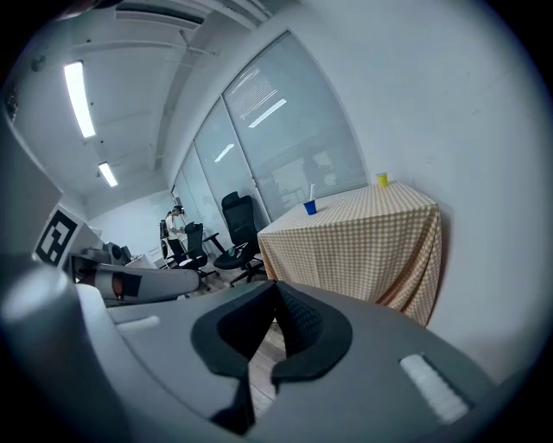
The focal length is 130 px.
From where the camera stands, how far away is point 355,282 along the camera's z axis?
1.621 ft

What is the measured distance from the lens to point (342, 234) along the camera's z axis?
0.462 metres

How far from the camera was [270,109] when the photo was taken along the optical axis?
103.6cm

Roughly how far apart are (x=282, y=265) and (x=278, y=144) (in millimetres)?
1055

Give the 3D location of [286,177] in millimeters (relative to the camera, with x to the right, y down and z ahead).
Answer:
(95, -390, 1230)

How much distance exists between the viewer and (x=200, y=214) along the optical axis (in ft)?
9.169

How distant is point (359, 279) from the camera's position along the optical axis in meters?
0.480

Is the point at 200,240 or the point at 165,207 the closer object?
the point at 200,240

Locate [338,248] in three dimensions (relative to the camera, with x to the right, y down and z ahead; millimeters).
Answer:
(250, 124, 494)

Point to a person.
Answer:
[175, 227]

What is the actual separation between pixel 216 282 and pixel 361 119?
255.4 cm

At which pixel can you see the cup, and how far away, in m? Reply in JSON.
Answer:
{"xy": [309, 207], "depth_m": 0.674}

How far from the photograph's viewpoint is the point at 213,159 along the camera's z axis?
178.7 centimetres

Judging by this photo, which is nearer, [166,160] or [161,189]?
[166,160]

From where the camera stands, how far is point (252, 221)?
1553 millimetres

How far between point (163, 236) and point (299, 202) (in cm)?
289.3

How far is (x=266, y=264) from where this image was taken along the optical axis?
2.508 feet

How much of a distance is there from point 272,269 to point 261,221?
3.047ft
